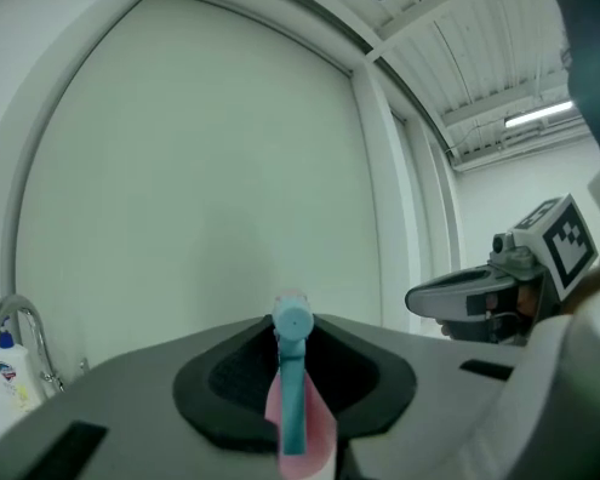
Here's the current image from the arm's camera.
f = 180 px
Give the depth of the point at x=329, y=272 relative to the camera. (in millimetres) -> It's 786 mm away.
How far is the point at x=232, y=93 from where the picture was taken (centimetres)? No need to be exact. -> Roughly 56 cm from the viewpoint.
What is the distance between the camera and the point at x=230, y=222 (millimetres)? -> Around 542 mm.
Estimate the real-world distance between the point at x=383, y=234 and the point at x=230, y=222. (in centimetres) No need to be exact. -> The distance is about 88 cm.
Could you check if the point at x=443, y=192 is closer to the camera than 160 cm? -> No
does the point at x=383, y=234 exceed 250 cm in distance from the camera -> No
